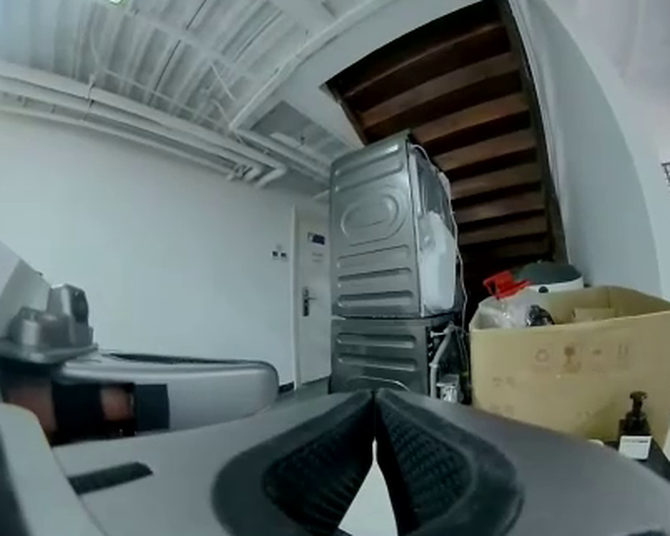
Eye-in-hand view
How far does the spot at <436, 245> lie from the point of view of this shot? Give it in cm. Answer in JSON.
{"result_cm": 102.4}
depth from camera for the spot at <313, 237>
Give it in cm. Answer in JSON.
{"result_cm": 313.7}
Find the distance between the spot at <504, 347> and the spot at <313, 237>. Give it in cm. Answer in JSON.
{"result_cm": 279.6}
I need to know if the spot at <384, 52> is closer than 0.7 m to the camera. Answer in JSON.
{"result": false}
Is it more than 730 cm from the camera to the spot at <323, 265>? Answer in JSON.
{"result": false}
